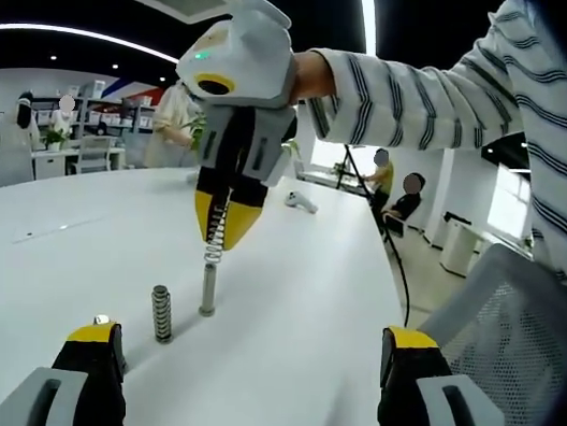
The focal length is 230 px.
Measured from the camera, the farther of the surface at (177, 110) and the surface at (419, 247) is the surface at (419, 247).
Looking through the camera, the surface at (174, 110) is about 1.29 m away.
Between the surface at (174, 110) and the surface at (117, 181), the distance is 0.82 m.
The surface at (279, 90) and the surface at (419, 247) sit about 4.48 m from each other.
